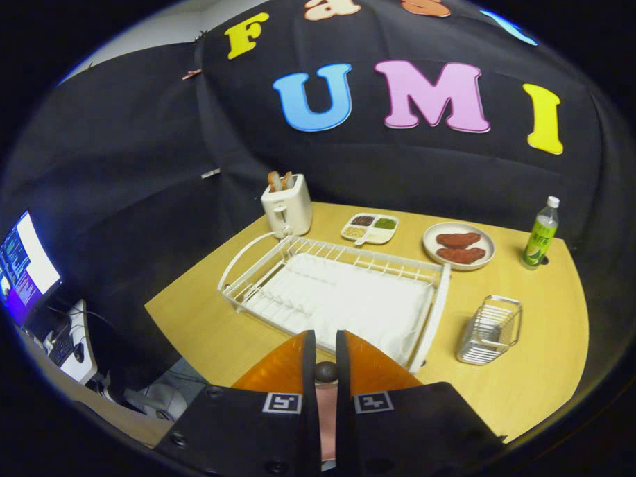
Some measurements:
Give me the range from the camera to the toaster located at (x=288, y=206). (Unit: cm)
~64.7 centimetres
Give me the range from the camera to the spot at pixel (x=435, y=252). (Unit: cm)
~52.8 centimetres
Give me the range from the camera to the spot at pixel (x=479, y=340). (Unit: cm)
~22.8 centimetres
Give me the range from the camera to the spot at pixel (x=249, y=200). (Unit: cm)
~113.9 centimetres
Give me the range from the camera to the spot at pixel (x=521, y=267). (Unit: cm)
~39.9 centimetres
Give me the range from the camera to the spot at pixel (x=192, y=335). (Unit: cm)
~40.3 centimetres
